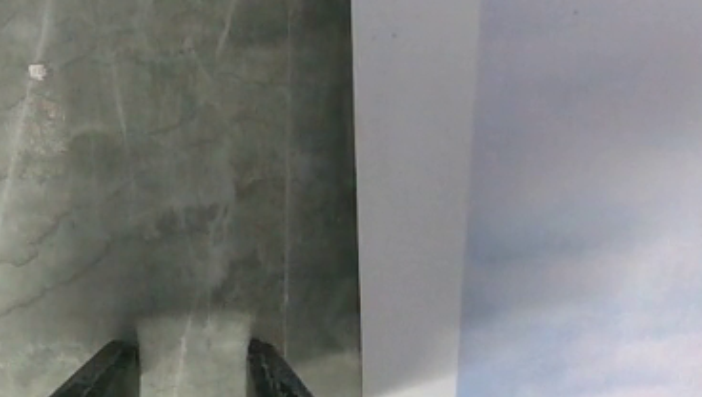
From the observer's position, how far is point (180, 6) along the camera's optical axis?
0.113 m

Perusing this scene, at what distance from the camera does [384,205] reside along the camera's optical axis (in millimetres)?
135

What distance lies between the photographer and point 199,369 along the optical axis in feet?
0.487

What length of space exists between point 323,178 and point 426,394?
5.2 cm

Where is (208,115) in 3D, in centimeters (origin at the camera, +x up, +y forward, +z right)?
(1.2, 12.2, -2.1)

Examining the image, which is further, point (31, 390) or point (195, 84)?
point (31, 390)

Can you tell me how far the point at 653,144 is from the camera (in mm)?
136

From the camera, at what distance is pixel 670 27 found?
0.412 feet

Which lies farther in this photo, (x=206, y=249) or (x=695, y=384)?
(x=695, y=384)

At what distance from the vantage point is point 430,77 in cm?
12.4

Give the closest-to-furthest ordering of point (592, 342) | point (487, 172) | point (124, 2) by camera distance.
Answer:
point (124, 2)
point (487, 172)
point (592, 342)

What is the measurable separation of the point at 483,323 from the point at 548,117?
0.132 ft

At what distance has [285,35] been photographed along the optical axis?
118 millimetres

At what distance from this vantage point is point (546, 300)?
0.149 m

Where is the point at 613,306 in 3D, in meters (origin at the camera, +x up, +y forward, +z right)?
(-0.019, 0.152, 0.045)

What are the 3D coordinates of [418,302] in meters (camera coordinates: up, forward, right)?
(-0.018, 0.146, 0.011)

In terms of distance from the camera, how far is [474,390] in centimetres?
15.9

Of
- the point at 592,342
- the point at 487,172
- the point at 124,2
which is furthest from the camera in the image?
the point at 592,342

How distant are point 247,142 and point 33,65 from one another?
3.3cm

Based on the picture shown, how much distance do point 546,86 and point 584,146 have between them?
1.3cm

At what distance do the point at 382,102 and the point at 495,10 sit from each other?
0.78 inches

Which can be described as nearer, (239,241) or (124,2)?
(124,2)
